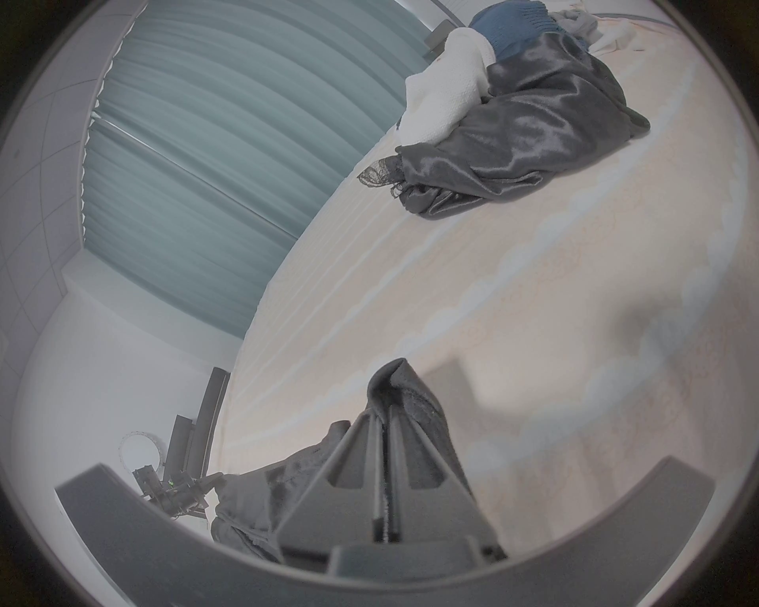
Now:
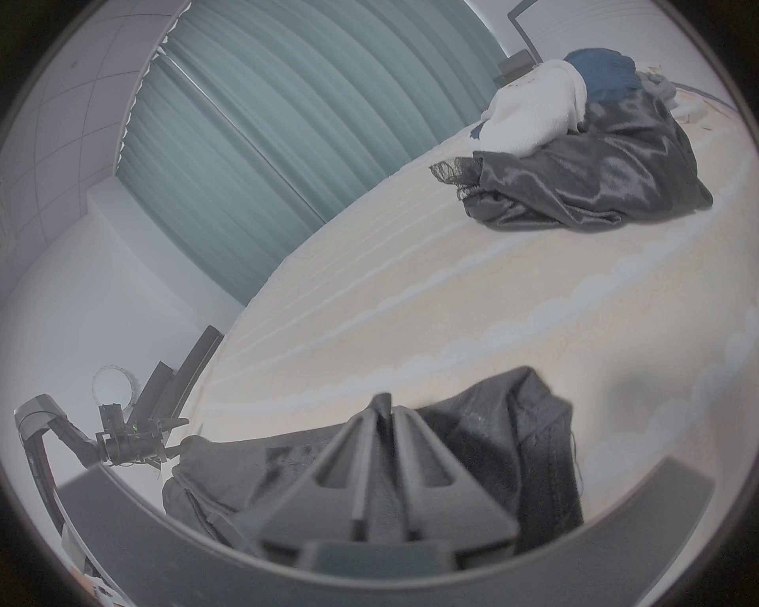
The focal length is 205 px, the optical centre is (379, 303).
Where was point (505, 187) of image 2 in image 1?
[425, 178]
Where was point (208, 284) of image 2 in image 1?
[202, 328]
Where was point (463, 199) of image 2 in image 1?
[398, 196]
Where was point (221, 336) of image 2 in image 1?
[227, 374]
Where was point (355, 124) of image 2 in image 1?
[301, 137]
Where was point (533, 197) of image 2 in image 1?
[452, 181]
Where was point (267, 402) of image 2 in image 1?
[276, 424]
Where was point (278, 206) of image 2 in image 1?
[249, 236]
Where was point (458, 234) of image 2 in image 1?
[400, 232]
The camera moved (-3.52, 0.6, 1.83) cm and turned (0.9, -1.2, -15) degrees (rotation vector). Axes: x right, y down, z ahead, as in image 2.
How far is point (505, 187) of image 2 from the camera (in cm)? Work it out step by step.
Match in image 1: (425, 178)
Lens distortion: too large to triangulate
Estimated depth ~ 14.0 cm
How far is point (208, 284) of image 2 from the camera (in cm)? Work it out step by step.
Match in image 1: (202, 328)
Lens distortion: too large to triangulate
Estimated depth ~ 196.0 cm
